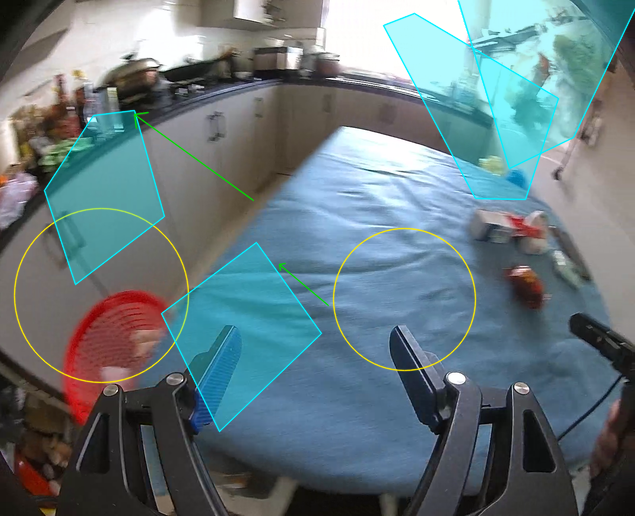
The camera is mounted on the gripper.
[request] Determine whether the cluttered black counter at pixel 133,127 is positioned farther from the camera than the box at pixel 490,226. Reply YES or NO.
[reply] YES
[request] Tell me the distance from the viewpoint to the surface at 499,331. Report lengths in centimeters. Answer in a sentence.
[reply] The surface at 499,331 has a depth from the camera of 19.8 centimeters.
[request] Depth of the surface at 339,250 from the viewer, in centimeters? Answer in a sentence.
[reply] In camera coordinates, the surface at 339,250 has a depth of 25.6 centimeters.
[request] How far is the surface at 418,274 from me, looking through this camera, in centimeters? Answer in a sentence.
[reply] The camera sees the surface at 418,274 at a depth of 24.4 centimeters.
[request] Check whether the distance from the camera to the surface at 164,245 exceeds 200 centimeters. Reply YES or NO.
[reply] NO
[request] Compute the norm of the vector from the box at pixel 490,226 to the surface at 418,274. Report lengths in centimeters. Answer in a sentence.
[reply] From the box at pixel 490,226 to the surface at 418,274 it is 16.0 centimeters.
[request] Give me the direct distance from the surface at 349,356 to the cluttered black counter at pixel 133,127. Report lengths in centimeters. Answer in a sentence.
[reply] distance from the surface at 349,356 to the cluttered black counter at pixel 133,127 is roughly 83.6 centimeters
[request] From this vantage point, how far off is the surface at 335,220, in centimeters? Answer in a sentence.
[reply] The camera is separated from the surface at 335,220 by 29.0 centimeters.
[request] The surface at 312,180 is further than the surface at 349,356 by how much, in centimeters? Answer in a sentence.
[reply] With the surface at 349,356 set to zero depth, the surface at 312,180 sits at 18.0 centimeters.
